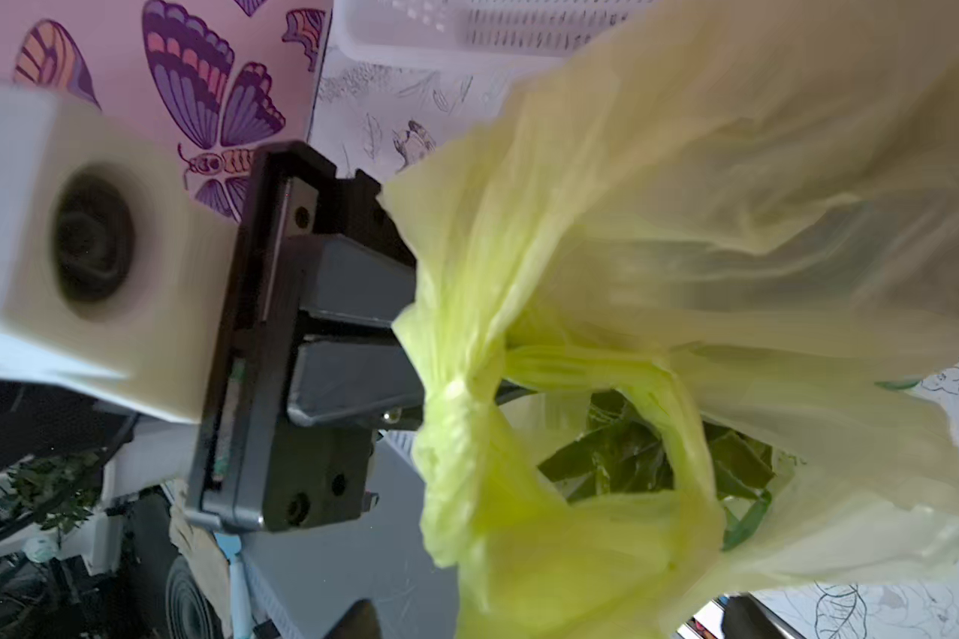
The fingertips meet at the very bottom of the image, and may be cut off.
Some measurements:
fingertip offset to the tight knot seen at x=459, y=393: 0.017 metres left, then 0.040 metres up, then 0.014 metres forward
